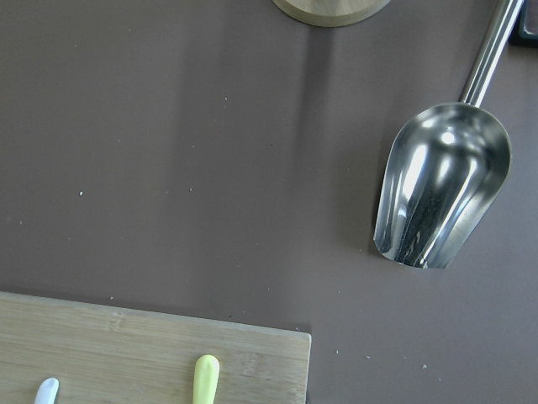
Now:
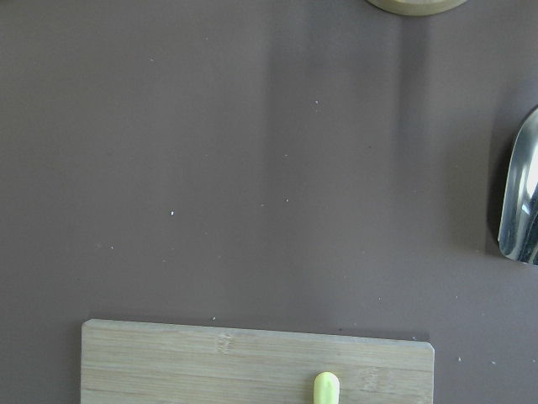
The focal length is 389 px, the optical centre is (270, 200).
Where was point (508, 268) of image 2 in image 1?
[387, 268]
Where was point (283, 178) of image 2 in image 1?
[189, 168]
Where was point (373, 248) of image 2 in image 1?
[266, 240]
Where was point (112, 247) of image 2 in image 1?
[20, 222]
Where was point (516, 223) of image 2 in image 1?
[392, 225]
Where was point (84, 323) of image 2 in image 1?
out of view
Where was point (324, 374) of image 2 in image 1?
[206, 356]
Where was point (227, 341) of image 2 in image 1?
[119, 319]
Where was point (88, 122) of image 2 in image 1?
[10, 100]
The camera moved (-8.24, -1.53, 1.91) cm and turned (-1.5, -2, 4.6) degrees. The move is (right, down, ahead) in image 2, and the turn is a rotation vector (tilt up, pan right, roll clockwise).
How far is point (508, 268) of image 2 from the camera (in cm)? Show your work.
Match in image 1: (387, 268)
Lens distortion: small
Without the rotation = (387, 268) rotated by (1.5, 2, -4.6) degrees = (406, 248)
Parallax in x = 406 − 508 = -102 px
Pixels from centre = 406 − 270 = 136 px
Depth = (focal length × move right − pixels from centre × move ahead) ÷ parallax = (389 × (-8.24) − 136 × 1.91) ÷ (-102) = (-3205.36 − 259.76) ÷ (-102) = -3465.12 ÷ (-102) = 34.0 cm
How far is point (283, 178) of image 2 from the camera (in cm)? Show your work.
Match in image 1: (189, 168)
Lens distortion: small
Without the rotation = (189, 168) rotated by (1.5, 2, -4.6) degrees = (200, 164)
Parallax in x = 200 − 283 = -83 px
Pixels from centre = 200 − 270 = -70 px
Depth = (focal length × move right − pixels from centre × move ahead) ÷ parallax = (389 × (-8.24) − (-70) × 1.91) ÷ (-83) = (-3205.36 − (-133.7)) ÷ (-83) = -3071.66 ÷ (-83) = 37.0 cm
